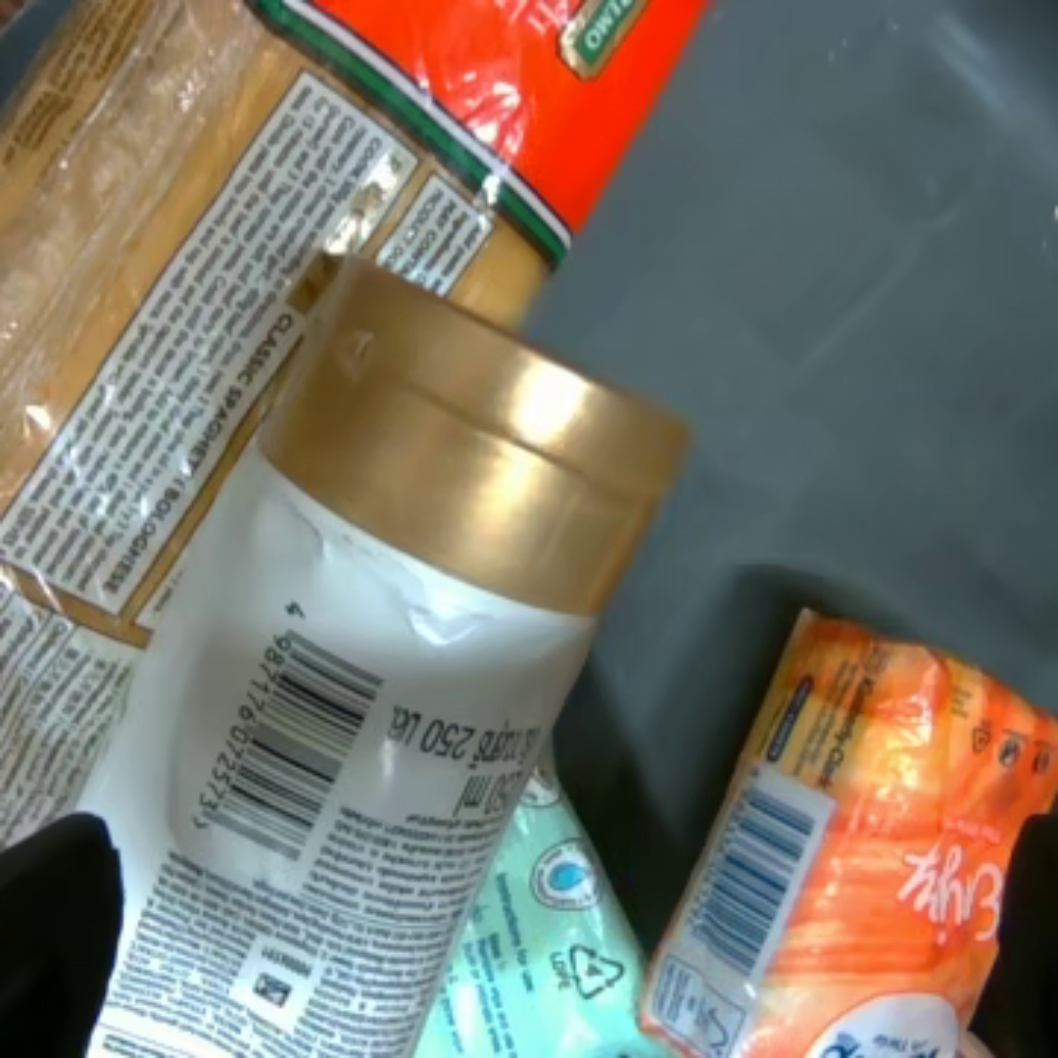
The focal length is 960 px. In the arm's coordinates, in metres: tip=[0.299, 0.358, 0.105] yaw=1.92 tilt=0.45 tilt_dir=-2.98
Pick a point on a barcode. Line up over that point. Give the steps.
Barcode: at (321, 695)
Going straight down, the gripper lands at: (521, 803)
Gap right in the image: about -0.023 m
Gap up in the image: about 0.015 m
Image right, in the arm's axes = (cos(yaw), sin(yaw)) = (cos(1.92), sin(1.92)) = (-0.342, 0.940)
Image up, in the arm's axes = (-sin(yaw), cos(yaw)) = (-0.940, -0.342)
Move = gap right * image right + gap up * image up = -0.023 * (-0.342, 0.940) + 0.015 * (-0.940, -0.342) = (-0.006, -0.027) m
Target = tip + move = (0.299, 0.358) + (-0.006, -0.027) = (0.293, 0.331) m
Distance to move = sqrt((-0.006)^2 + (-0.027)^2) = 0.028 m
Lined up already (within 0.02 m)? 0.028 >= 0.02, so no
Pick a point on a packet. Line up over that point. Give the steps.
Packet: at (824, 956)
Going straight down, the gripper lands at: (521, 803)
Gap right in the image: about 0.047 m
Gap up in the image: about -0.029 m
Image right, in the arm's axes = (cos(yaw), sin(yaw)) = (cos(1.92), sin(1.92)) = (-0.342, 0.940)
Image up, in the arm's axes = (-sin(yaw), cos(yaw)) = (-0.940, -0.342)
Move = gap right * image right + gap up * image up = 0.047 * (-0.342, 0.940) + (-0.029) * (-0.940, -0.342) = (0.011, 0.054) m
Target = tip + move = (0.299, 0.358) + (0.011, 0.054) = (0.310, 0.412) m
Distance to move = sqrt(0.011^2 + 0.054^2) = 0.055 m
Lined up already (within 0.02 m)? 0.055 >= 0.02, so no
